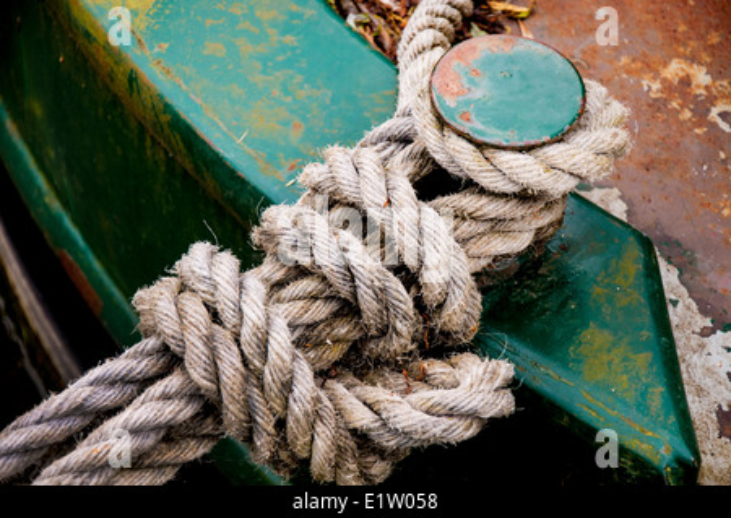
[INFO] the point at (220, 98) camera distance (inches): 35.1
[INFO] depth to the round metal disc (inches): 30.9
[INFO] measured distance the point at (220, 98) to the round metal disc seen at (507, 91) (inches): 9.4
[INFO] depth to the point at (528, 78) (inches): 31.2
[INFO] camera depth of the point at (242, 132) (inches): 34.5
